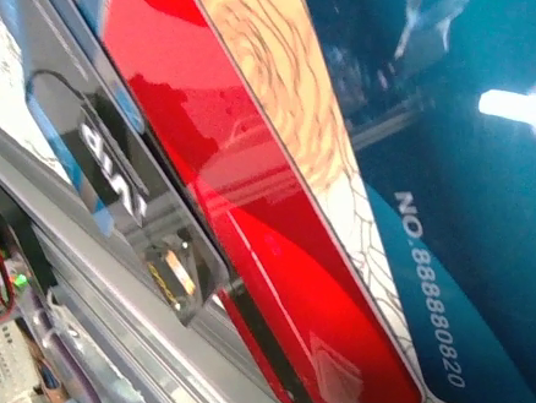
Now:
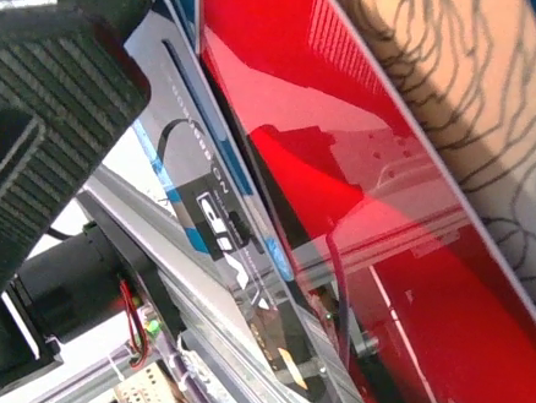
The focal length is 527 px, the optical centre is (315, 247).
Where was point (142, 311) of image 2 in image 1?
[10, 264]
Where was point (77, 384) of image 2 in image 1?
out of view
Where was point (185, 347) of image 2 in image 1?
[55, 302]
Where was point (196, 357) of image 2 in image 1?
[67, 311]
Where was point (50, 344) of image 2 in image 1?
out of view
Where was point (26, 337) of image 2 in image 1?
out of view
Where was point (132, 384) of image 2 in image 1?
out of view
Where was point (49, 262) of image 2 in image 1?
out of view
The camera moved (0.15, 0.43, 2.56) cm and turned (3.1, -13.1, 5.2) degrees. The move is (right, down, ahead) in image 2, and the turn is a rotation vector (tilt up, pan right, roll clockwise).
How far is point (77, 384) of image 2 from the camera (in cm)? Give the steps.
Same point in image 1: out of view, so can't triangulate
Depth ≈ 68.8 cm
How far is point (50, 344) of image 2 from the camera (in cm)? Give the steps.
Same point in image 1: out of view, so can't triangulate
Depth ≈ 33.8 cm
